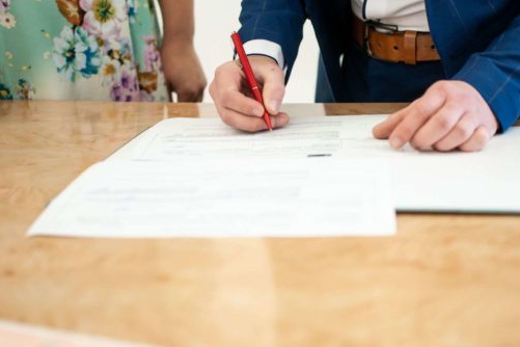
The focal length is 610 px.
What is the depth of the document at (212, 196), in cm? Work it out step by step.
Opposite edges: (45, 208), (394, 208)
True span ≈ 34.0 cm
Apparent span = 394 - 45 = 349 px
Distance from the camera = focal length × true span / apparent span = 610 × 34.0 / 349 = 59.4 cm
